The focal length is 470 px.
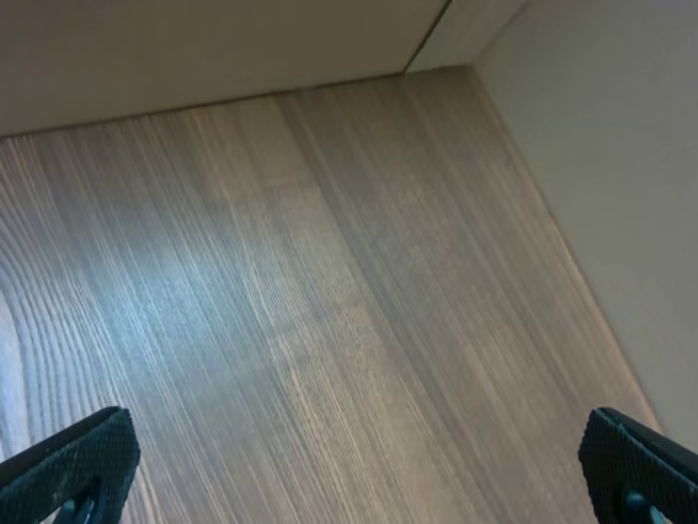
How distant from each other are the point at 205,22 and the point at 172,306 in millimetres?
230

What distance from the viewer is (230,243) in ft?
1.42

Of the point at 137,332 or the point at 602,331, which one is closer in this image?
the point at 137,332

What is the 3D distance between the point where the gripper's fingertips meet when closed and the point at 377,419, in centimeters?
34.8

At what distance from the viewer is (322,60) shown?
1.581 ft

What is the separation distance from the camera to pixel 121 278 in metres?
0.39

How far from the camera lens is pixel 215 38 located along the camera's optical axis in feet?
1.29

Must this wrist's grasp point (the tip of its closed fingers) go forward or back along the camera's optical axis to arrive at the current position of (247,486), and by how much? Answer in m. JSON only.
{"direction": "forward", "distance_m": 0.278}

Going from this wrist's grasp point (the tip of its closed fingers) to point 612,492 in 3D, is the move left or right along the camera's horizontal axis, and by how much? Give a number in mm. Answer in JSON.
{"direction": "right", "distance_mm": 46}

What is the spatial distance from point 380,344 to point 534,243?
24.1 centimetres

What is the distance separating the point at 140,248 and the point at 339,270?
0.585 ft

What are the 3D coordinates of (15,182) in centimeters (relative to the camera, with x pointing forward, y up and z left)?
(39.0, 6.5, 27.2)

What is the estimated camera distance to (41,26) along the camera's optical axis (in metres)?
0.32

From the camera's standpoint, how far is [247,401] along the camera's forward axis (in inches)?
15.52

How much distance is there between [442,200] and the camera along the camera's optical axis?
0.53 metres

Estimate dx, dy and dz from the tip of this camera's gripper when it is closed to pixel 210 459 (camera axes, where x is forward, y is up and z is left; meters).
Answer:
(0.276, -0.120, 0.110)

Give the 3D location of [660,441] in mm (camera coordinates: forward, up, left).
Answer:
(74, -29, -50)

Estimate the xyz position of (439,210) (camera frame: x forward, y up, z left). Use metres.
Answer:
(0.525, 0.058, -0.102)

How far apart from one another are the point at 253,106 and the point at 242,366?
10.34 inches

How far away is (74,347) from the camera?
366 millimetres

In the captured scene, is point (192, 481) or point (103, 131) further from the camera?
point (103, 131)

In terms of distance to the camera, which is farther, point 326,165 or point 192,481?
point 326,165

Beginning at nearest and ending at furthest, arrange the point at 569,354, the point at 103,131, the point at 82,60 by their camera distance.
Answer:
the point at 82,60 → the point at 103,131 → the point at 569,354

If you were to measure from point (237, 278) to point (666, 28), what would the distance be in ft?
1.50

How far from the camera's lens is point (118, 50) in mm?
363

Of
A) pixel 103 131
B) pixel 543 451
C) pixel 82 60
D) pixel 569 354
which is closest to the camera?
pixel 82 60

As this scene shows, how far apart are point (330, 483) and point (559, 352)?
29.0 cm
